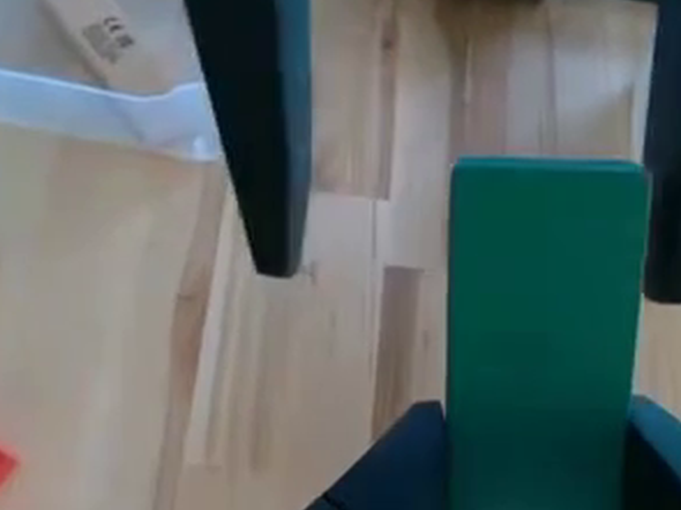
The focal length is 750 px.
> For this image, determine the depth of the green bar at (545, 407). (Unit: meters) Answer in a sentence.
The range from the camera to the green bar at (545, 407) is 0.093m.
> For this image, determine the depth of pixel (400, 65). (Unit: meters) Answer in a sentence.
The range from the camera to pixel (400, 65) is 0.464m.
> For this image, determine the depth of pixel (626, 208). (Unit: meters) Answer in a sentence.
The range from the camera to pixel (626, 208) is 0.086m.
